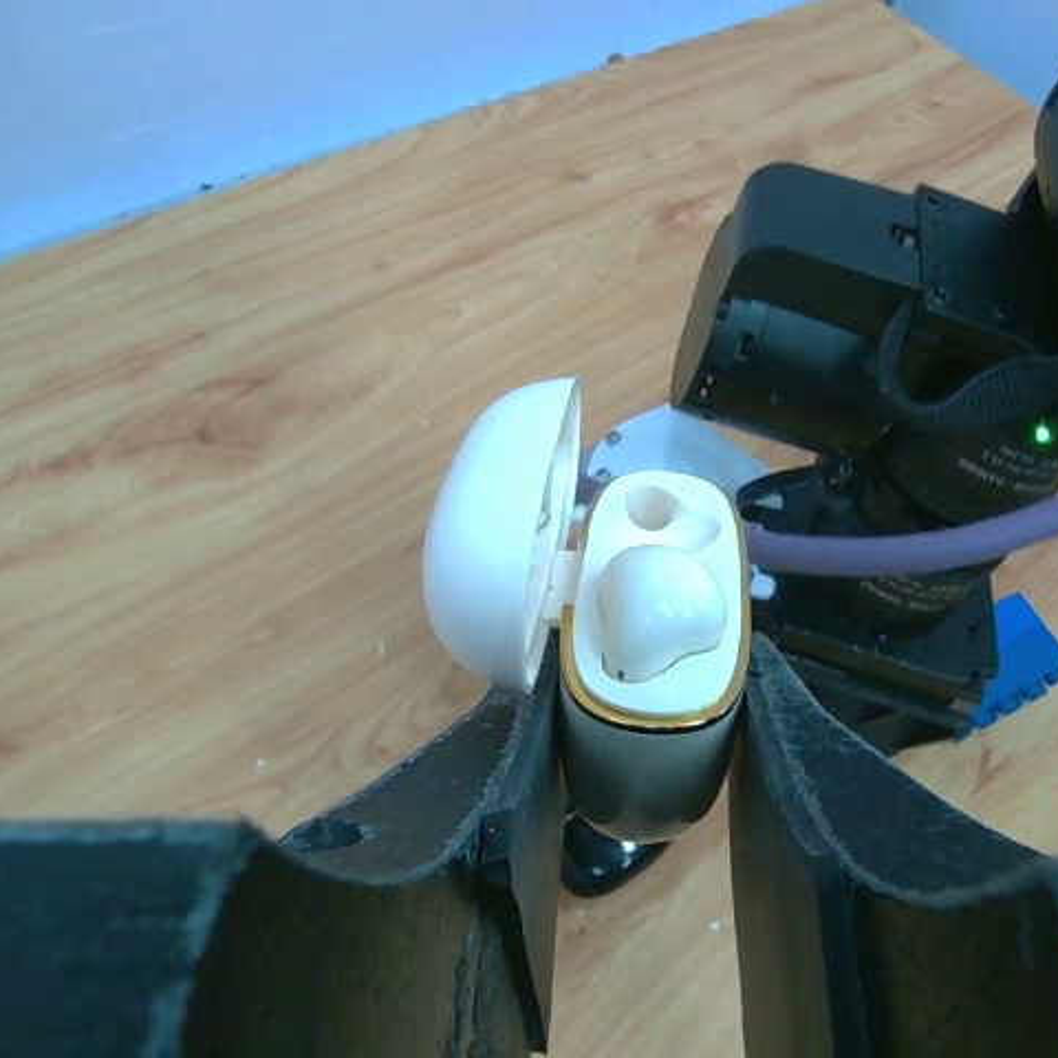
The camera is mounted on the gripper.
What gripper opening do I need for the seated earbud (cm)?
1.5 centimeters wide.
